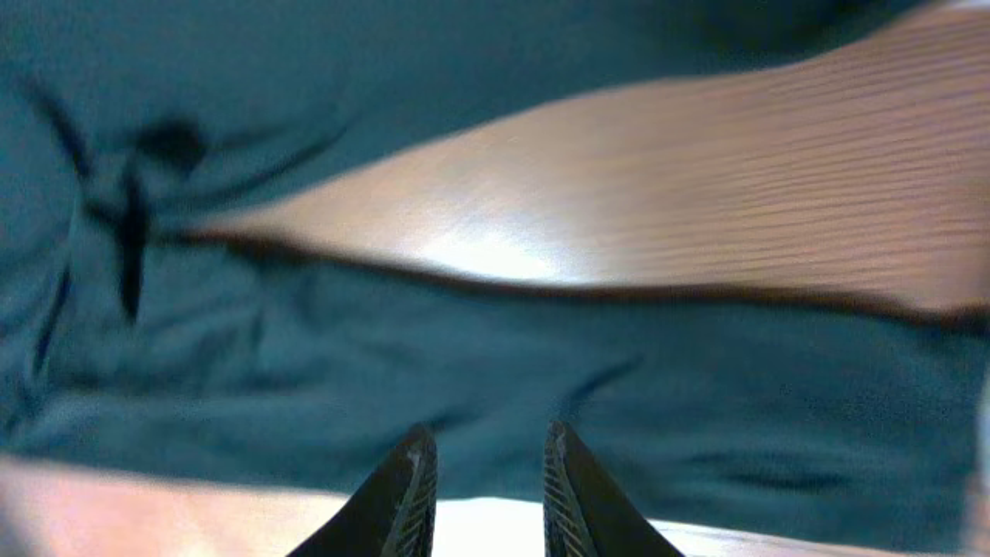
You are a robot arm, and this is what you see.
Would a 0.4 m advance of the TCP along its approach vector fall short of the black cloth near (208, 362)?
No.
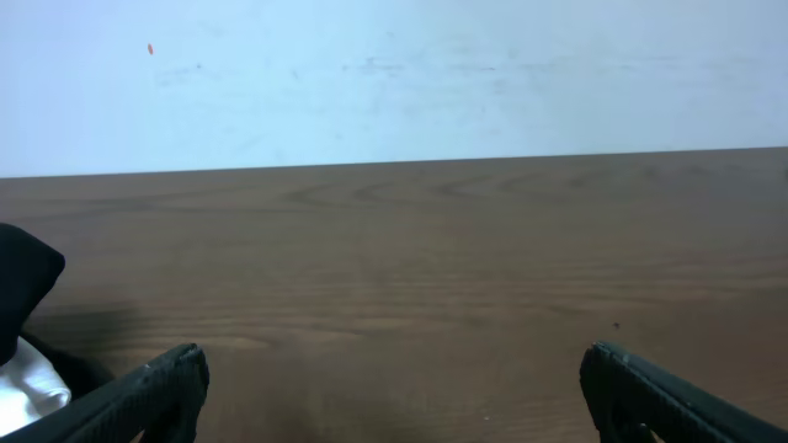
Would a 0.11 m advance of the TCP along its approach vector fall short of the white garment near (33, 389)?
No.
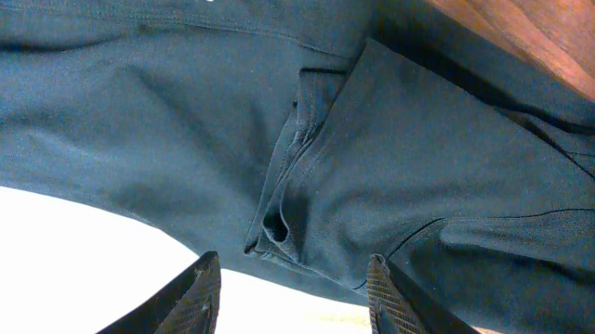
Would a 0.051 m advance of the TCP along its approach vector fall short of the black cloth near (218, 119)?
Yes.
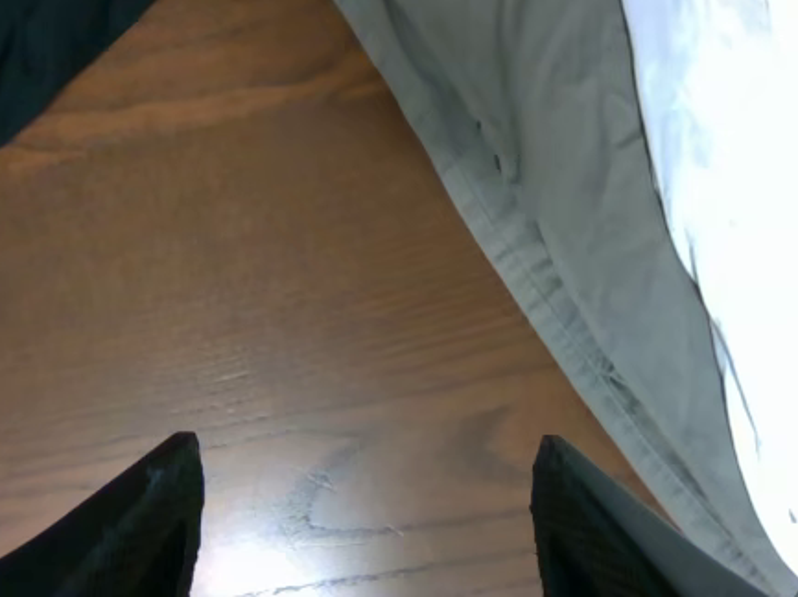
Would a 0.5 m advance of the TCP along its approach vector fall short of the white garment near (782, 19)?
No.
